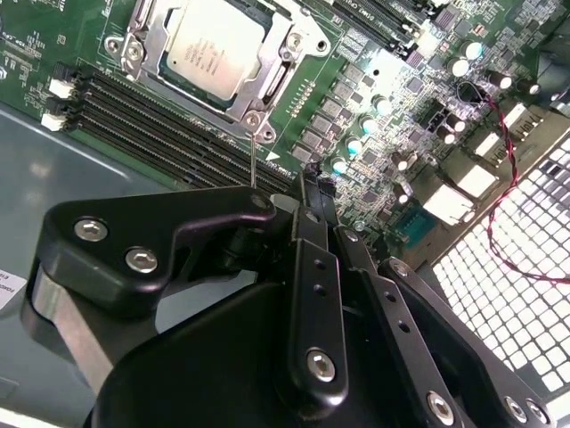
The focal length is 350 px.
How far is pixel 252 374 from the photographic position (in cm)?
6.5

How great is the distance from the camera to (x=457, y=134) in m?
0.198

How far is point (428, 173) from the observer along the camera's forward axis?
0.675 feet

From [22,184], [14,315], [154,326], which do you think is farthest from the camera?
[22,184]

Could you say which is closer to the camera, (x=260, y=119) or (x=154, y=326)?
(x=154, y=326)

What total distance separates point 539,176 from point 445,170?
0.046m

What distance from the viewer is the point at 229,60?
179mm

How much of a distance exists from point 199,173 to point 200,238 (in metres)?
0.132

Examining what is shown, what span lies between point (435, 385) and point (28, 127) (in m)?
0.236

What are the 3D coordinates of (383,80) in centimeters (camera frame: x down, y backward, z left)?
(-7.1, -18.8, -5.3)

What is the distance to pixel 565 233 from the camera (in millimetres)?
143

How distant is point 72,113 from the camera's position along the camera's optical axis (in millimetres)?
192

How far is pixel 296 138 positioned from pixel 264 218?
0.360ft

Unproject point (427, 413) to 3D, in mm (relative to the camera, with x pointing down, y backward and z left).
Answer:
(36, -63, -26)

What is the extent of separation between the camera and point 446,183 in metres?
0.193

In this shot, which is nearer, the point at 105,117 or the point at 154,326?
the point at 154,326

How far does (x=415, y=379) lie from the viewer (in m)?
0.069

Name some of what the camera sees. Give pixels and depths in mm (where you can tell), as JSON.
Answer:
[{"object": "thin wire lever", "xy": [254, 152]}, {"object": "cover", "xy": [272, 82], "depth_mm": 186}, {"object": "green board", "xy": [374, 53], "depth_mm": 182}]
